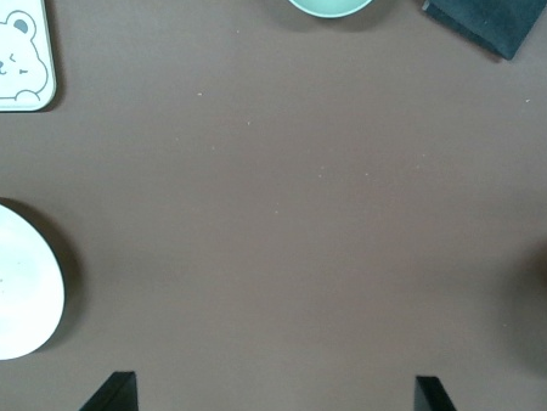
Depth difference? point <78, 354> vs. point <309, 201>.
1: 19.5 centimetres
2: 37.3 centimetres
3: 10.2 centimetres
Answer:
3
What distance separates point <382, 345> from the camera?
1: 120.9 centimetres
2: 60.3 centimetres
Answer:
2
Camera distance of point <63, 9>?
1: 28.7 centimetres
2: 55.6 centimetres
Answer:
2
